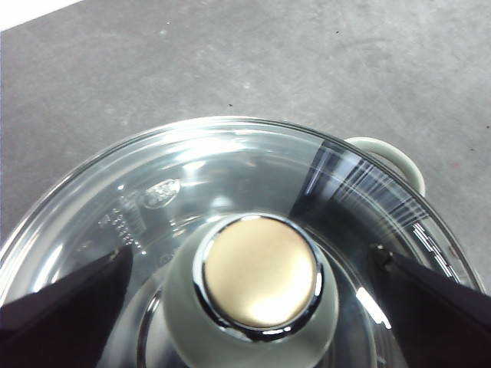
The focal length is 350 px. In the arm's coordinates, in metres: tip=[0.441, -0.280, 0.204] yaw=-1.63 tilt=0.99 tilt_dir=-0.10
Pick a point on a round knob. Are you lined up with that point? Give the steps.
Round knob: pixel (259, 270)
Going straight down, the gripper lands at: (250, 254)
Error right in the image ~ 0.003 m
Error up in the image ~ -0.007 m
Image right, in the arm's axes = (cos(yaw), sin(yaw)) = (cos(-1.63), sin(-1.63)) = (-0.059, -0.998)
Image up, in the arm's axes = (-sin(yaw), cos(yaw)) = (0.998, -0.059)
Move = error right * image right + error up * image up = 0.003 * (-0.059, -0.998) + (-0.007) * (0.998, -0.059) = (-0.007, -0.003) m
New position = tip + move = (0.441, -0.280) + (-0.007, -0.003) = (0.434, -0.283) m
Length of the move = sqrt((-0.007)**2 + (-0.003)**2) = 0.008 m
Lined up (within 0.02 m)? 0.008 < 0.02, so yes
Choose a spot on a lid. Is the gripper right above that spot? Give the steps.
Lid: pixel (182, 175)
Going straight down, the gripper lands at: (250, 254)
Error right in the image ~ -0.041 m
Error up in the image ~ 0.080 m
Image right, in the arm's axes = (cos(yaw), sin(yaw)) = (cos(-1.63), sin(-1.63)) = (-0.059, -0.998)
Image up, in the arm's axes = (-sin(yaw), cos(yaw)) = (0.998, -0.059)
Move = error right * image right + error up * image up = -0.041 * (-0.059, -0.998) + 0.080 * (0.998, -0.059) = (0.082, 0.036) m
New position = tip + move = (0.441, -0.280) + (0.082, 0.036) = (0.523, -0.244) m
Length of the move = sqrt(0.082**2 + 0.036**2) = 0.090 m
Lined up (within 0.02 m)? 0.090 >= 0.02, so no
